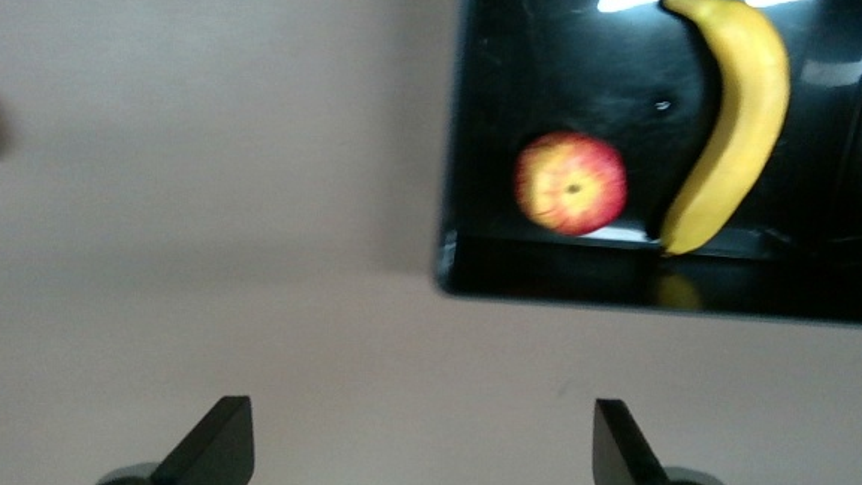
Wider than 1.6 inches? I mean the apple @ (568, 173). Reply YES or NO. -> YES.
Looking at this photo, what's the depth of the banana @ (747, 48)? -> 15.1 inches.
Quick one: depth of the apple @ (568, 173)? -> 14.7 inches.
